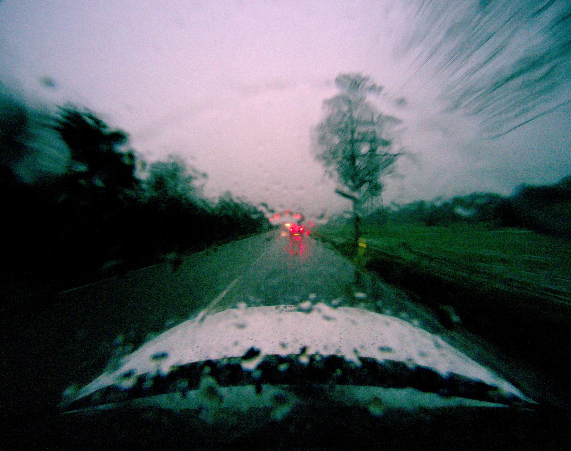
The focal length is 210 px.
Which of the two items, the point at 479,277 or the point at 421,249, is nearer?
the point at 479,277

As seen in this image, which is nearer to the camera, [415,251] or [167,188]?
[167,188]

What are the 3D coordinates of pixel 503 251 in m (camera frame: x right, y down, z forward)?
(20.95, 2.60, 20.92)

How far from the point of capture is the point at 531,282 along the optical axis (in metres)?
9.50

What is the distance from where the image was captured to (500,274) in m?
11.2

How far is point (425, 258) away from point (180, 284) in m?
16.8

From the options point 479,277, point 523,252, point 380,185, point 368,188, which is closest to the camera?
point 479,277

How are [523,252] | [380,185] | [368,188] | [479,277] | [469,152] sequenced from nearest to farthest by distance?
[469,152] < [479,277] < [380,185] < [368,188] < [523,252]

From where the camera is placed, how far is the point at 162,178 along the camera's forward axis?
20.7 meters

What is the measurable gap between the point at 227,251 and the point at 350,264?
778 centimetres

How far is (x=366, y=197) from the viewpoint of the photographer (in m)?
17.1

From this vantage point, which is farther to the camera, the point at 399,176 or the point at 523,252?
the point at 523,252

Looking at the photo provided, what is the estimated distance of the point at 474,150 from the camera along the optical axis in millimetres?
5656

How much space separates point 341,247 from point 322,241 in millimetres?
6420

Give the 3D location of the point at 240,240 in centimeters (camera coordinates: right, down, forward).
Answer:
(-517, 173, 2254)

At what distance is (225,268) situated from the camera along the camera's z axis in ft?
25.6

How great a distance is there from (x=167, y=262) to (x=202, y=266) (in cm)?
236

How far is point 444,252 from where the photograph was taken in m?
20.9

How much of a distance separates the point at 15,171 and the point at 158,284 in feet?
28.3

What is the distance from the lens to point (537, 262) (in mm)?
14565

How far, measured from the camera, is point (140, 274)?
676cm

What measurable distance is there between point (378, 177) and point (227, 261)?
13.1 m

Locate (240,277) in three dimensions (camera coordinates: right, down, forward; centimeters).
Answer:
(-144, 154, 633)
